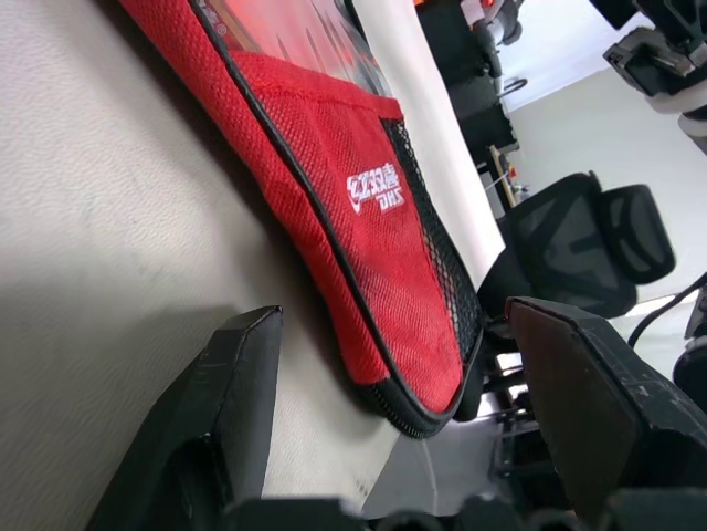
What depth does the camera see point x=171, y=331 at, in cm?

9.0cm

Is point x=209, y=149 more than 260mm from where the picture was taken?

nope

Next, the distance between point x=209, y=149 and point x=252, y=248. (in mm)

27mm

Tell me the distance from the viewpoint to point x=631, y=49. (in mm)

248mm

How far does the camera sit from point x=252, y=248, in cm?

11.4cm

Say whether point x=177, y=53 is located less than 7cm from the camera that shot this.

nope

